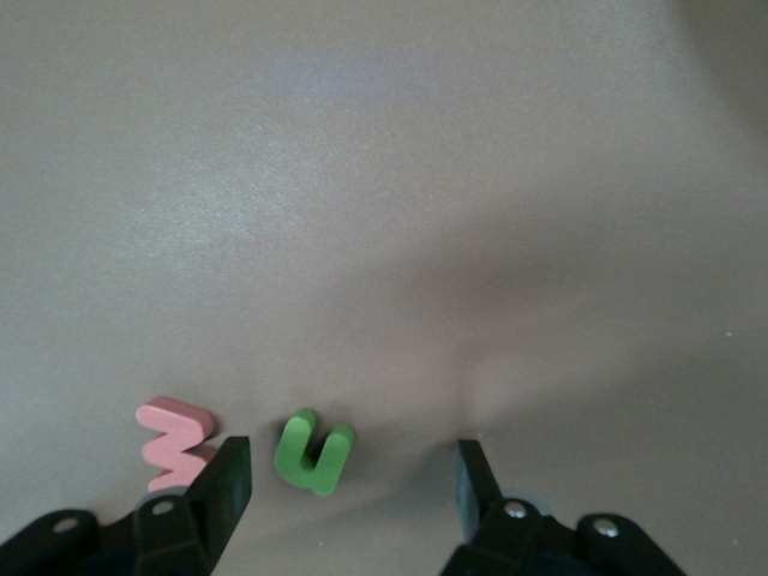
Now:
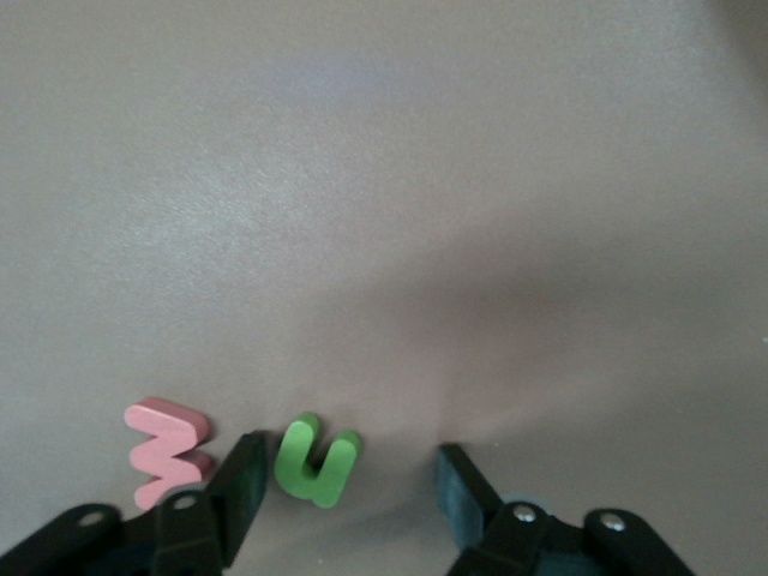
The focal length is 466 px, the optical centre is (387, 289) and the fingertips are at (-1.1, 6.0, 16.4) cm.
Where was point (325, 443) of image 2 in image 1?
[322, 436]
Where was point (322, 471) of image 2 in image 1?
[318, 462]
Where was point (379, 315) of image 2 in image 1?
[370, 316]
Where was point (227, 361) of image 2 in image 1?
[228, 363]
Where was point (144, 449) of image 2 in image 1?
[155, 445]
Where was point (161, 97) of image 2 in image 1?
[158, 117]
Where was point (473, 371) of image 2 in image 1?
[462, 366]
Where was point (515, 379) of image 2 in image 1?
[503, 372]
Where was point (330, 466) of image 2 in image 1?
[326, 458]
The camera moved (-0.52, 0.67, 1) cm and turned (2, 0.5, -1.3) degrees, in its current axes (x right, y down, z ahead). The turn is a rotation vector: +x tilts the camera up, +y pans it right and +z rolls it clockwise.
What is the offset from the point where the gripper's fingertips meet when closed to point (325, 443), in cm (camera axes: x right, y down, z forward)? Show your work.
Match in image 1: (322, 436)
Lens distortion: small
With the camera's turn undone = (322, 436) rotated by (-2, -0.5, 1.3) degrees = (314, 453)
Disparity in x = 314 - 325 = -11 px
Pixels from centre = 314 - 387 = -73 px
Depth = (focal length * move right - pixels from centre * move ahead) / disparity = (466 * (-0.52) - (-73) * 1) / (-11) = (-242.32 - (-73)) / (-11) = -169.32 / (-11) = 15.4 cm
Right of the camera = (x - centre x) * depth / focal length = (325 - 387) * 15.4 / 466 = -2.0 cm
Down from the camera = (y - centre y) * depth / focal length = (443 - 289) * 15.4 / 466 = 5.1 cm
Offset = (right, down, depth) - fingertips = (-2.0, 5.1, 15.4) - (-1.1, 6.0, 16.4) = (-0.9, -0.9, -1.0) cm
Between the fingers? yes
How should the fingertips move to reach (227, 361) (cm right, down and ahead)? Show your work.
Match in image 1: (228, 363)
Lens distortion: small
With the camera's turn undone = (228, 363) rotated by (-2, -0.5, 1.3) degrees = (221, 376)
Disparity in y = 376 - 361 = 15 px
Pixels from centre = 376 - 289 = 87 px
Depth = (focal length * move down - pixels from centre * move ahead) / disparity = (466 * 0.67 - 87 * 1) / 15 = (312.22 - 87) / 15 = 225.22 / 15 = 15.0 cm
Right of the camera = (x - centre x) * depth / focal length = (227 - 387) * 15.0 / 466 = -5.2 cm
Down from the camera = (y - centre y) * depth / focal length = (361 - 289) * 15.0 / 466 = 2.3 cm
Offset = (right, down, depth) - fingertips = (-5.2, 2.3, 15.0) - (-1.1, 6.0, 16.4) = (-4.1, -3.7, -1.4) cm
Between the fingers? no
